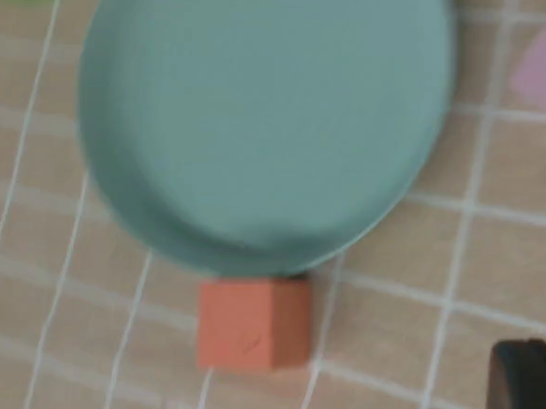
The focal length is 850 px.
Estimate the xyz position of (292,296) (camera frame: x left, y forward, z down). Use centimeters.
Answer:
(-0.8, 34.6, 3.8)

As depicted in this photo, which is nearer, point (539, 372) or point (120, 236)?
point (539, 372)

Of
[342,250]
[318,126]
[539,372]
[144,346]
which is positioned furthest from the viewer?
[144,346]

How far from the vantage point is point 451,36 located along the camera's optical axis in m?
0.332

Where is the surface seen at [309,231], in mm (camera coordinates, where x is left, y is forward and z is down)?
(-16, 365, 12)

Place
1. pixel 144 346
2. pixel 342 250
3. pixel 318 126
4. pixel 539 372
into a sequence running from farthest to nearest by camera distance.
1. pixel 144 346
2. pixel 318 126
3. pixel 342 250
4. pixel 539 372

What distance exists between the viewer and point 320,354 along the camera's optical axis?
0.356 m

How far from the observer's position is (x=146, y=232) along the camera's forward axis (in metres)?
0.386

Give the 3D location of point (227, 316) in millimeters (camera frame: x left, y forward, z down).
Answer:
(18, 340, 45)

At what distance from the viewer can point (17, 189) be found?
17.60 inches

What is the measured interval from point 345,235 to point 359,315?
0.034 meters

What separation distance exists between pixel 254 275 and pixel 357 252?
4.4cm

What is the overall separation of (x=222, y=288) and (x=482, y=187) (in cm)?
11.1

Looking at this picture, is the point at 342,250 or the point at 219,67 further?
the point at 219,67

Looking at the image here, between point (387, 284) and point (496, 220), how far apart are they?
51 millimetres

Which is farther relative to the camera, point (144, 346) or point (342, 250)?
point (144, 346)

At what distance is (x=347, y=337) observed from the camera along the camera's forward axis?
352mm

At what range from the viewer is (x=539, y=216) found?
0.323m

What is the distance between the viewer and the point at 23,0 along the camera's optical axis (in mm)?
465

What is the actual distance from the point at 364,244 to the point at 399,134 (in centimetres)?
4.8

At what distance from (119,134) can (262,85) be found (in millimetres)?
77

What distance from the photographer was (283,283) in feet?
1.118

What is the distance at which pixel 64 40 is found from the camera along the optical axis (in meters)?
0.447
